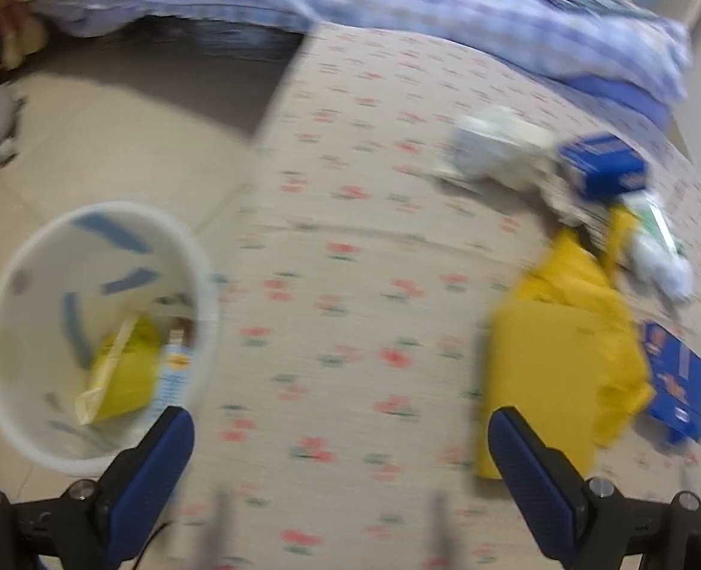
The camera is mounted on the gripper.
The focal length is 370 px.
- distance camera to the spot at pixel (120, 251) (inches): 10
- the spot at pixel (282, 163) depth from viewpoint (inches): 10
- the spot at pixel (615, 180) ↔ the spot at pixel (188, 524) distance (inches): 13
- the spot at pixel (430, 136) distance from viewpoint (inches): 11
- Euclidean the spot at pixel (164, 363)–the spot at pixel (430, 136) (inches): 12
